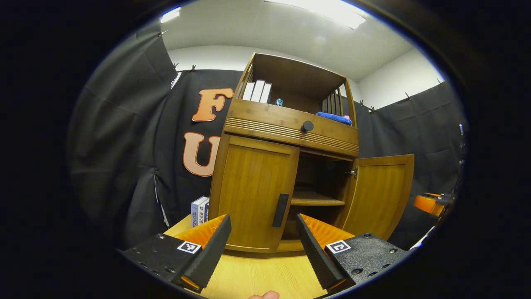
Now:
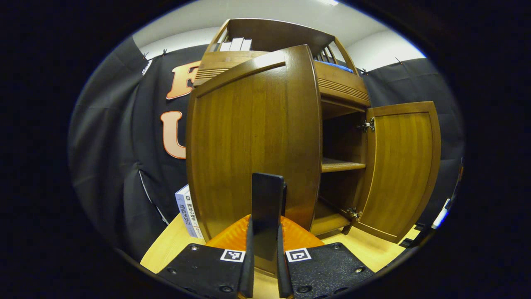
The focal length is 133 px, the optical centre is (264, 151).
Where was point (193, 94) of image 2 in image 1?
[223, 138]
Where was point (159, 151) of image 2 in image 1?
[176, 163]
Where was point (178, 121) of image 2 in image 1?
[199, 143]
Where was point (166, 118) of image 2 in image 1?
[189, 138]
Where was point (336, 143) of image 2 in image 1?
[330, 182]
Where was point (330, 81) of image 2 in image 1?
[325, 136]
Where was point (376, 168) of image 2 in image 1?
[352, 206]
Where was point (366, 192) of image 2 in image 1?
[342, 223]
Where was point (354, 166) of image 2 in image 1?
[335, 203]
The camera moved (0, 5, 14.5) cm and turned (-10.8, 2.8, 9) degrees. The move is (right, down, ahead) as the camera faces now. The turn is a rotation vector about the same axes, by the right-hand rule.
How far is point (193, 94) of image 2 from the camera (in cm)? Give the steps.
Same point in image 1: (223, 138)
Lens distortion: too large to triangulate
Depth by eye ≈ 25.6 cm
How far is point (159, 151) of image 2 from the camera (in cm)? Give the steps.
Same point in image 1: (176, 163)
Lens distortion: too large to triangulate
Depth by eye ≈ 62.4 cm
